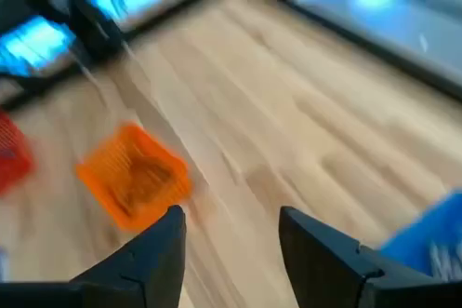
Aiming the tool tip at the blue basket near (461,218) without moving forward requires 22.5 cm right and 8.6 cm down.
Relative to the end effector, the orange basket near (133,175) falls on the left.
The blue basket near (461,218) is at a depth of 27.7 cm.
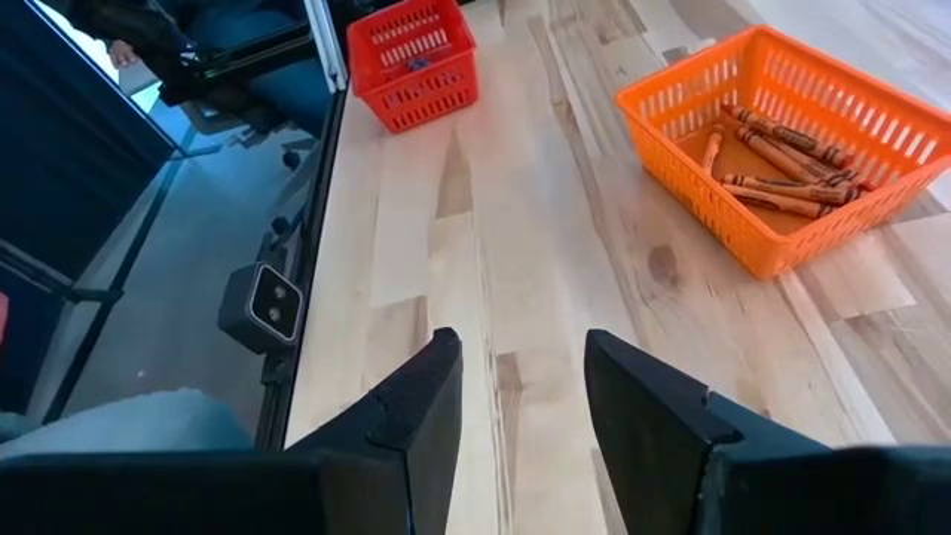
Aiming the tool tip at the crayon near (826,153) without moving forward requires 19.6 cm right and 1.9 cm up.
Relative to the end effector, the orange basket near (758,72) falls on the right.
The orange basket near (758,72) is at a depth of 32.4 cm.
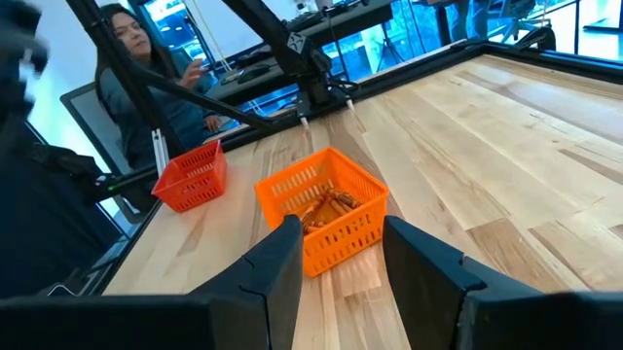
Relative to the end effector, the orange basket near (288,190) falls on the left.
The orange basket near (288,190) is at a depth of 40.8 cm.
